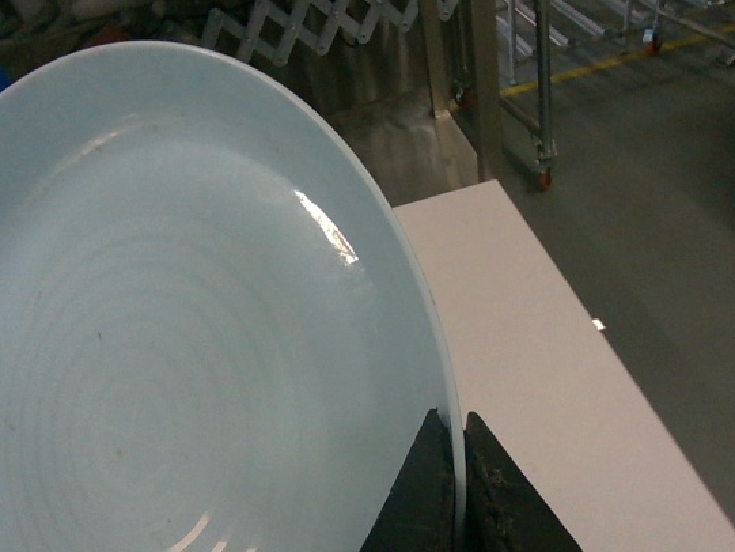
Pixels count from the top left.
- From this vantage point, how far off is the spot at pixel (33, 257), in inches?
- 6.1 inches.
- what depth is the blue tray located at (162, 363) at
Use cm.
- 13.6 centimetres.
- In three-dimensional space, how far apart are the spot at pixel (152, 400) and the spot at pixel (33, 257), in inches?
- 2.2 inches.
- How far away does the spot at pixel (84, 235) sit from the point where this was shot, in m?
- 0.149 metres.
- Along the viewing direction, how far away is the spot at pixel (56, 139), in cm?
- 14.7 centimetres.
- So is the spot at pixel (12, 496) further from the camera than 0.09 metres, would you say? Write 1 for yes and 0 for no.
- 1
